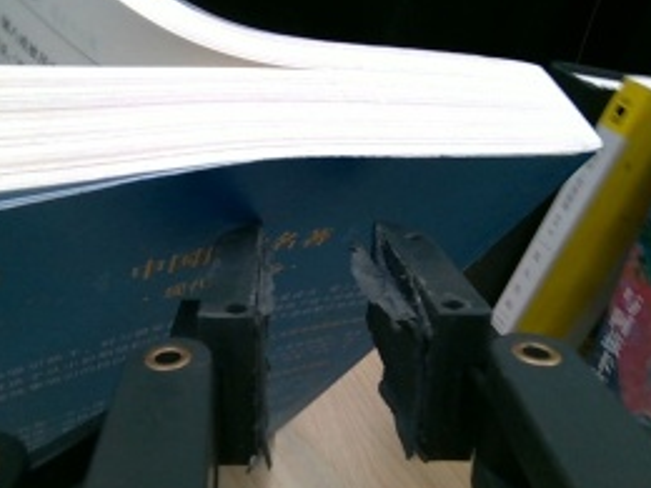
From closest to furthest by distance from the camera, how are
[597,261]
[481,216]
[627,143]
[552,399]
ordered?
1. [552,399]
2. [481,216]
3. [627,143]
4. [597,261]

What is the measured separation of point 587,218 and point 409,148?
6.28 inches

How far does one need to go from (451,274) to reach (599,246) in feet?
0.673

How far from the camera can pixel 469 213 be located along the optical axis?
16.3 centimetres

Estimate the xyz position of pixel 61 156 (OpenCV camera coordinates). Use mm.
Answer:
(-36, -12, 71)

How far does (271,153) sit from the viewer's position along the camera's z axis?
0.105m

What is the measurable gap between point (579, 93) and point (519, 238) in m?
0.076

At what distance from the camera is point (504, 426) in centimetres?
6.7

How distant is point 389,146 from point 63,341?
85mm

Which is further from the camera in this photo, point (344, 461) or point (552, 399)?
point (344, 461)

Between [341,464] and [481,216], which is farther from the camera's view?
[341,464]

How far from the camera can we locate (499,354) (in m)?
0.072

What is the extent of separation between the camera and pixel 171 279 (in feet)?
0.393

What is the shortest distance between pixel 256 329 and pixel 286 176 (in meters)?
0.048

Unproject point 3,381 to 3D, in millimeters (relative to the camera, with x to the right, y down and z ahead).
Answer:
(-73, 32, 118)

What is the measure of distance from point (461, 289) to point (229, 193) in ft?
0.152

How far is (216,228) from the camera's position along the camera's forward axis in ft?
0.335

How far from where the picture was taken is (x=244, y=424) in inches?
2.76

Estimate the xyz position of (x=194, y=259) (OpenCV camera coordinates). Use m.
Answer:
(-0.029, 0.003, 0.117)

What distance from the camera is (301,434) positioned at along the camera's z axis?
1.032 feet

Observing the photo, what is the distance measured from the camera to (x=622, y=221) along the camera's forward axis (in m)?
0.258

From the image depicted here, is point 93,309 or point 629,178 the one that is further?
point 629,178

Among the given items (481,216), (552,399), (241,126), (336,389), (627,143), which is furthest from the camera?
(336,389)
